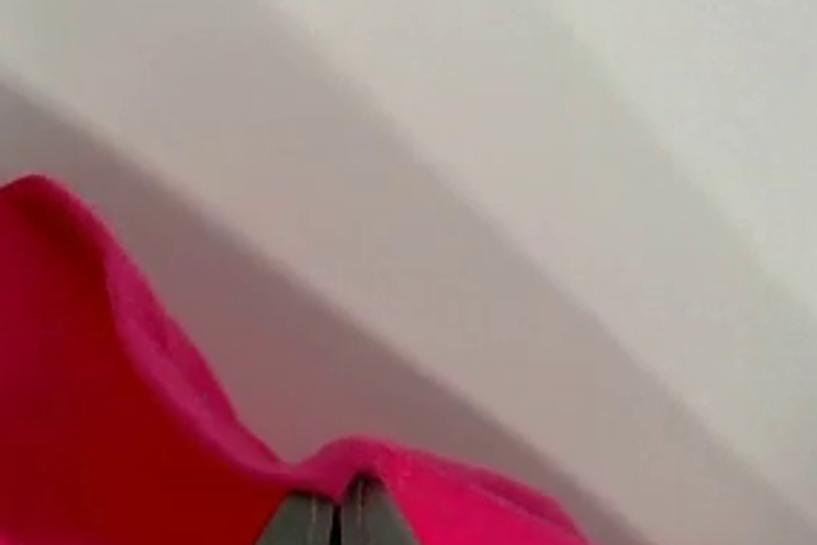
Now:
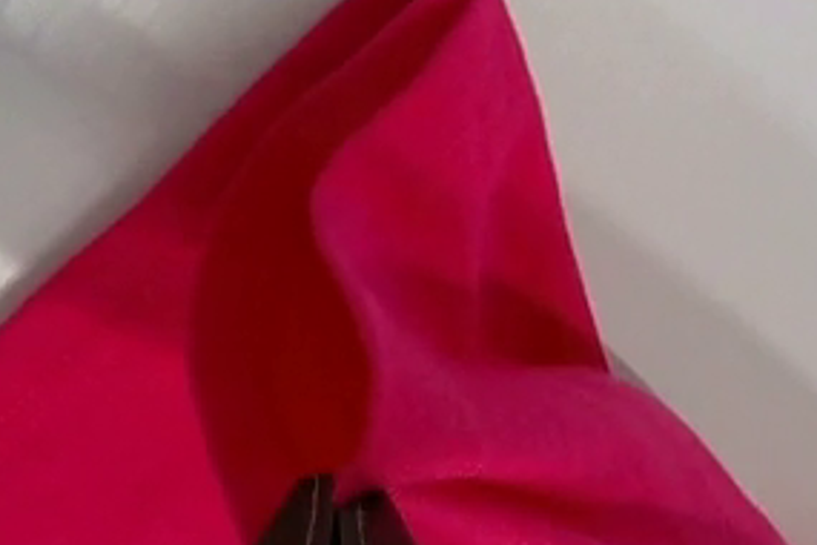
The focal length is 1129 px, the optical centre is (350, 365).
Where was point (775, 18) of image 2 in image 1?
[410, 183]
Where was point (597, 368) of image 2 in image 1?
hidden
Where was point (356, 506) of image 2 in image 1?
on the gripper
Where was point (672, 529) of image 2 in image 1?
out of view
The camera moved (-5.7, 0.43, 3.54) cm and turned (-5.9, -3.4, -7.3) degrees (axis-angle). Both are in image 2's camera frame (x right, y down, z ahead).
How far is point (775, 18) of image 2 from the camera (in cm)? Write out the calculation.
In image 1: (410, 183)
Lens distortion: small
Without the rotation = (410, 183) rotated by (5.9, 3.4, 7.3) degrees = (510, 74)
Parallax in x = 510 - 775 = -265 px
Pixels from centre = 510 - 350 = 160 px
Depth = (focal length × move right - pixels from centre × move ahead) / parallax = (1129 × (-5.7) - 160 × 3.54) / (-265) = (-6435.3 - 566.4) / (-265) = -7001.7 / (-265) = 26.4 cm
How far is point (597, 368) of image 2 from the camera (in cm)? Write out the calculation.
In image 1: hidden, so can't triangulate
Estimated depth ≈ 27.8 cm
